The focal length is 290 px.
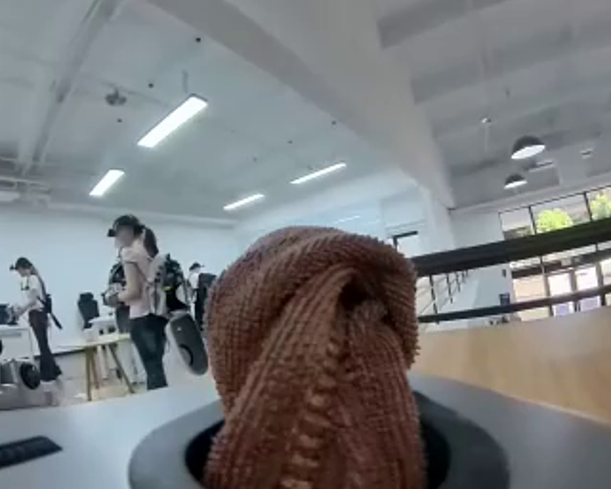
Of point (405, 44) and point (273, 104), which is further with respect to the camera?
point (273, 104)

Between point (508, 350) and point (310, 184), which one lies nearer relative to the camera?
point (508, 350)

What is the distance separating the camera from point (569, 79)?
3.545 metres

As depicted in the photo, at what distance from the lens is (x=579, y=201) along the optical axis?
5.617 metres

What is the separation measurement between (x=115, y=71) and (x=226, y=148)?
2729 millimetres

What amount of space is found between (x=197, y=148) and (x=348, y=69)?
4.181 meters

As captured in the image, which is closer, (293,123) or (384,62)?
(384,62)

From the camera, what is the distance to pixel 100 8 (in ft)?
6.369

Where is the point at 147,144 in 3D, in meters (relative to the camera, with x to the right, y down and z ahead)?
(-2.130, -1.304, 3.491)

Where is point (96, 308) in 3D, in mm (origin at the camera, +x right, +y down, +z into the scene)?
(-4363, 1401, 5357)

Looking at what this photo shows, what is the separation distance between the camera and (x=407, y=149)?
137.78 inches

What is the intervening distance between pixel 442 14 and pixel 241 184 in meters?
5.812

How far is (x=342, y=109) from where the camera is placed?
2082mm

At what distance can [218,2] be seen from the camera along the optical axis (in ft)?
3.299

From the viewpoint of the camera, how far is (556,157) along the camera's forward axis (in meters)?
5.442

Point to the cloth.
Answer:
(316, 365)

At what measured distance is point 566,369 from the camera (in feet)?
1.437

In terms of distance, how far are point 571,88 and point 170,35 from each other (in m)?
6.852
